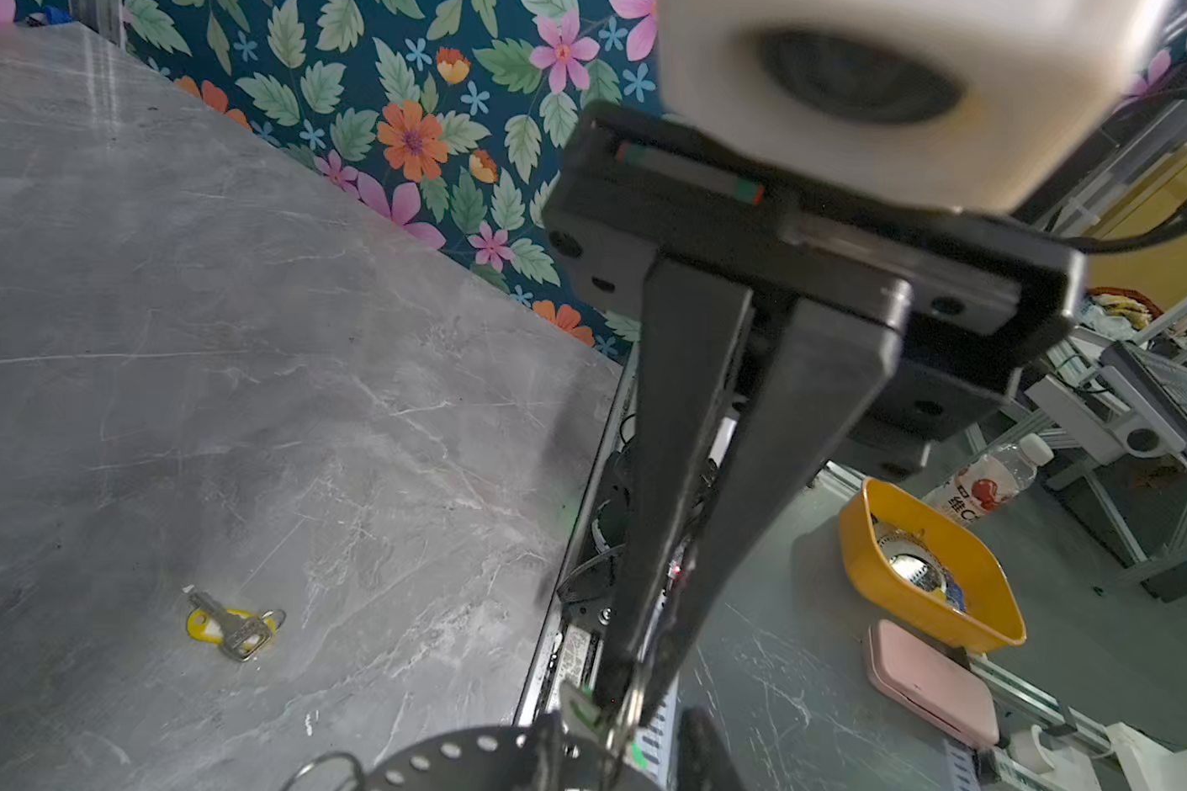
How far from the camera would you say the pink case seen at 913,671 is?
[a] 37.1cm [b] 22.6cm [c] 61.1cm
c
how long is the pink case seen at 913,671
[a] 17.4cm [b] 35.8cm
a
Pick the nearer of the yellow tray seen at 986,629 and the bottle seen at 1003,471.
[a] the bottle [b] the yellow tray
b
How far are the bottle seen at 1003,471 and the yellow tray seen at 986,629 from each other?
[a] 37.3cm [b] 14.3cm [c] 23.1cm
c
